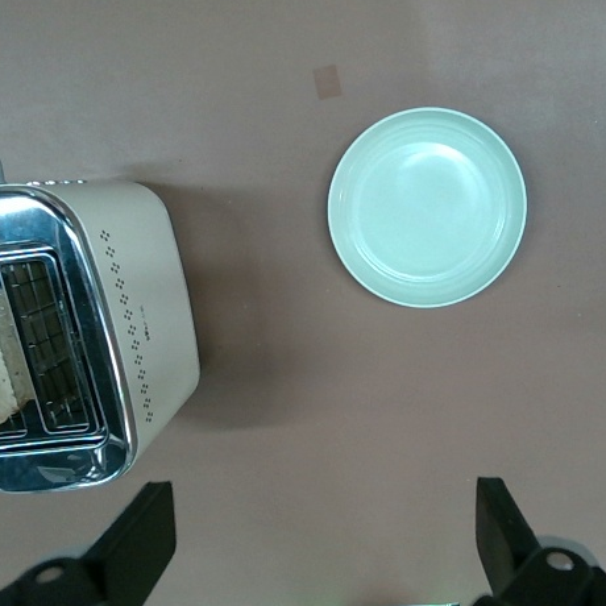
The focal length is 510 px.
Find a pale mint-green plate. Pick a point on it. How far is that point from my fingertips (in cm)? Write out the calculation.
Where the fingertips would meet: at (329, 489), depth: about 16.4 cm
Pale mint-green plate: at (428, 195), depth: about 52.7 cm
Ahead = object depth - fingertip depth = 52.7 - 16.4 = 36.3 cm
Right of the fingertips: about 8.0 cm
Down from the fingertips: about -16.7 cm
Straight-line distance = sqrt(ahead^2 + right^2 + down^2) = sqrt(36.3^2 + 8.0^2 + (-16.7)^2) = 40.8 cm
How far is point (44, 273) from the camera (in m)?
0.398
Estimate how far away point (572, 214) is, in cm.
53.4
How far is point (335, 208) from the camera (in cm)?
52.1
